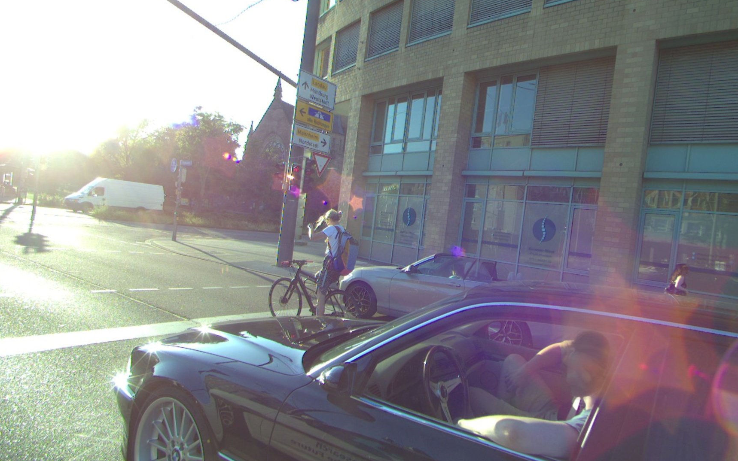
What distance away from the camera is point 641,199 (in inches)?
429

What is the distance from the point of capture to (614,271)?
35.0 ft

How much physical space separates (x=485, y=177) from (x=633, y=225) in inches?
193

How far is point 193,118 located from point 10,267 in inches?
1784

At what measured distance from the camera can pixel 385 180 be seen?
17864 millimetres

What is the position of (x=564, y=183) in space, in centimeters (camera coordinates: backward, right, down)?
(-1235, 581, -136)

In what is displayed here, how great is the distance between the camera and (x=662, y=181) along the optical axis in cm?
1074

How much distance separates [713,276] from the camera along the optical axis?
997 cm

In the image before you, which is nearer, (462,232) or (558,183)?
(558,183)

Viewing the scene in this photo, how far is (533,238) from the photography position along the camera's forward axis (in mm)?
12955

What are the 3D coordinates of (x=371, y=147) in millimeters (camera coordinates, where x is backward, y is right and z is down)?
(-18852, 127, -3554)

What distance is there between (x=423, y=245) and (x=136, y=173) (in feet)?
234

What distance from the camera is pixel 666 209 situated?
10606 mm

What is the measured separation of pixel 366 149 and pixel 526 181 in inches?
307

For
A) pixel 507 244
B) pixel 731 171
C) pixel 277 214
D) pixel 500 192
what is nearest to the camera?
pixel 731 171

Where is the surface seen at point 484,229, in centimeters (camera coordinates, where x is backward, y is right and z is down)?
(-1397, 385, -3)

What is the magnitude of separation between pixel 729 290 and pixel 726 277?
0.30 metres

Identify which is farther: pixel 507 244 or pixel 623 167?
pixel 507 244

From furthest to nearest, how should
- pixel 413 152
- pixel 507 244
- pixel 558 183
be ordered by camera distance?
pixel 413 152 → pixel 507 244 → pixel 558 183

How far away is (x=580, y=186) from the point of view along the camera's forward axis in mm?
12043

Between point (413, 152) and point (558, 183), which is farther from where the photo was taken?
point (413, 152)

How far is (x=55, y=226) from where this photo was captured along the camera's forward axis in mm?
18220

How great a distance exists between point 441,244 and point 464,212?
1.43m
